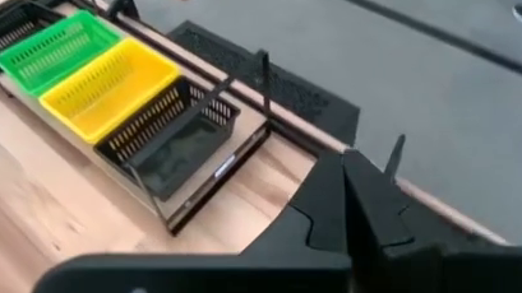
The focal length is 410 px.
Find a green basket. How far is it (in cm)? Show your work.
Location: (46, 57)
Endpoints: (13, 78), (98, 21)
Size in the image = sqrt((98 - 13)^2 + (78 - 21)^2) = 102 px
Actual size: about 14.9 cm
Distance = focal length * actual size / size in the image = 410 * 14.9 / 102 = 59.9 cm
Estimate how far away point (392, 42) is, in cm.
206.5
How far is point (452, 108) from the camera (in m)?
1.790
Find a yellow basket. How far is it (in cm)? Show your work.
Location: (107, 89)
Endpoints: (64, 122), (154, 51)
Size in the image = sqrt((154 - 64)^2 + (122 - 51)^2) = 115 px
Actual size: about 16.1 cm
Distance = focal length * actual size / size in the image = 410 * 16.1 / 115 = 57.4 cm
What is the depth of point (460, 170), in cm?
159.2
